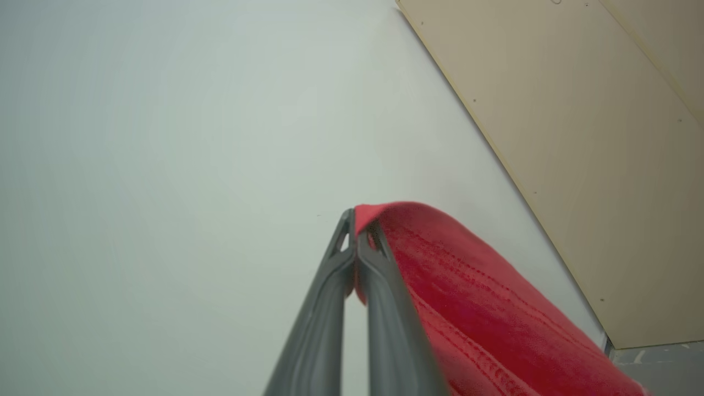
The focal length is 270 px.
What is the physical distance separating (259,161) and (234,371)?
377mm

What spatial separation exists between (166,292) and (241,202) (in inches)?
7.13

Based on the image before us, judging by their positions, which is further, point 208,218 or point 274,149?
point 274,149

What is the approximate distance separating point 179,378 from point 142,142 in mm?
397

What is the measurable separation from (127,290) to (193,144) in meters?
0.260

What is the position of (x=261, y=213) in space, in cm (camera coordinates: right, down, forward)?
(-16.5, 0.6, 48.6)

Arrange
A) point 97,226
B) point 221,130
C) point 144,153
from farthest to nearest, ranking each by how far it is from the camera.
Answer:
point 221,130 > point 144,153 > point 97,226

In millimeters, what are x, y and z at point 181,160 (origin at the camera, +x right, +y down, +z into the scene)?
(-300, -87, 461)

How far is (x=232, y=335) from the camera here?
440mm

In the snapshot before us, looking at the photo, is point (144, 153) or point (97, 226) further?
point (144, 153)

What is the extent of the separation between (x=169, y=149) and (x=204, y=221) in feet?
0.481

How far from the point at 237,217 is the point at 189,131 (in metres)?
0.187

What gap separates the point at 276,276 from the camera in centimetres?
46.1

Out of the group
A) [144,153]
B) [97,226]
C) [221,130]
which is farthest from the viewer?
[221,130]

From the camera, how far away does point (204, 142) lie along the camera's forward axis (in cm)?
48.7

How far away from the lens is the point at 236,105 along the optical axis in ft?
1.767

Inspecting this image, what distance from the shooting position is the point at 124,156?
428mm

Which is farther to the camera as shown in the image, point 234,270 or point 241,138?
point 241,138

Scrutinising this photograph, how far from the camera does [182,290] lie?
401 mm

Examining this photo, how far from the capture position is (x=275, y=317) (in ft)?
1.482

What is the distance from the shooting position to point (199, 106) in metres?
0.507

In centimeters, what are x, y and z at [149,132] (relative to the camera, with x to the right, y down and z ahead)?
(-35.6, -13.6, 45.6)

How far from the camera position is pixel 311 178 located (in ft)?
1.797
